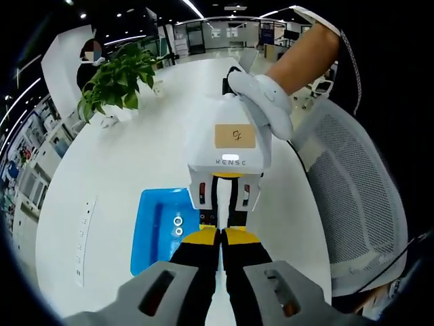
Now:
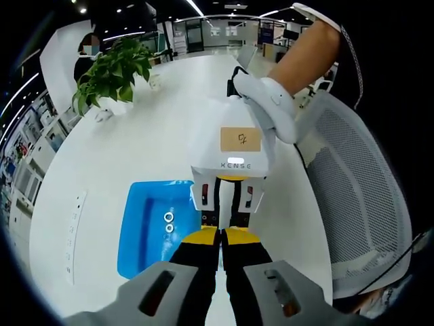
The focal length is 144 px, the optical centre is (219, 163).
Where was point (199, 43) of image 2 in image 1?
[200, 46]
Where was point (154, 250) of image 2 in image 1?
[164, 252]
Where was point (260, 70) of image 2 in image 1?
[259, 71]
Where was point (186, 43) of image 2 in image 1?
[188, 46]
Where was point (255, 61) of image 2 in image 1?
[257, 63]
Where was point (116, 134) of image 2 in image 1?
[123, 140]
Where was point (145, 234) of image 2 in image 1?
[156, 238]
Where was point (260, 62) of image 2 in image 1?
[262, 63]
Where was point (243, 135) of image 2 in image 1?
moved
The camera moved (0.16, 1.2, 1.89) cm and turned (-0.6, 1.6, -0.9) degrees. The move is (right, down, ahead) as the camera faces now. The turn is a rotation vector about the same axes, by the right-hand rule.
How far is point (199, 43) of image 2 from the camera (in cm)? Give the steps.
Match in image 1: (200, 46)
Lens distortion: too large to triangulate
Depth ~ 451.1 cm
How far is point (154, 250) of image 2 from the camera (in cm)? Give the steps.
Match in image 1: (164, 252)
Lens distortion: too large to triangulate
Depth ~ 19.4 cm
